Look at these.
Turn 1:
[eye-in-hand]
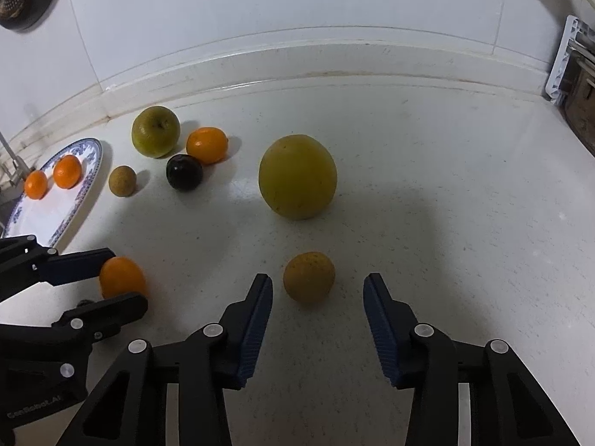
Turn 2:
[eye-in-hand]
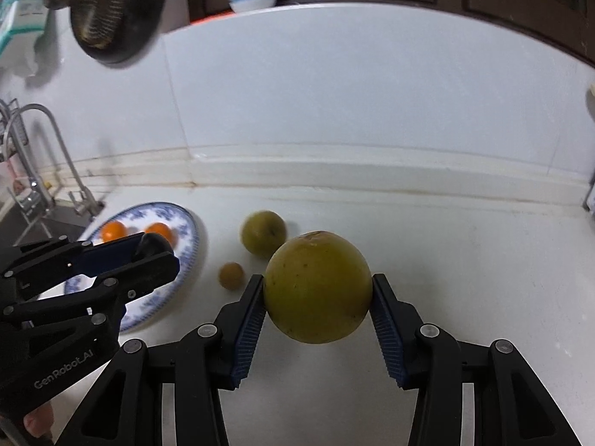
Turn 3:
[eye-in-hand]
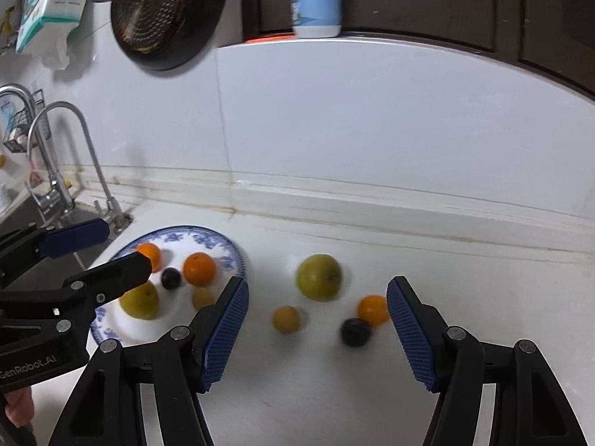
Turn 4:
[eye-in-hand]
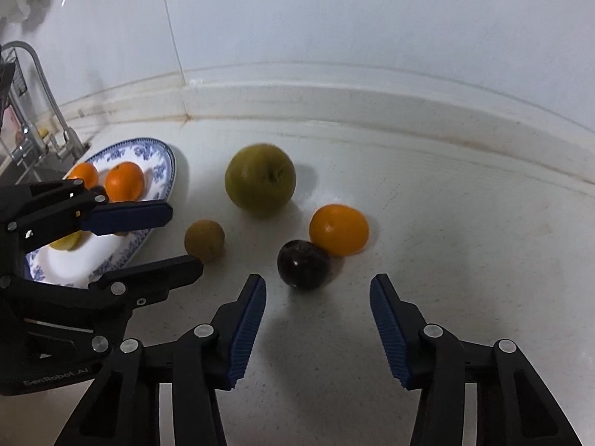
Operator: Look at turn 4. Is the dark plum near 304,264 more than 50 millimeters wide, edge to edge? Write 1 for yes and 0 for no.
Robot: 0
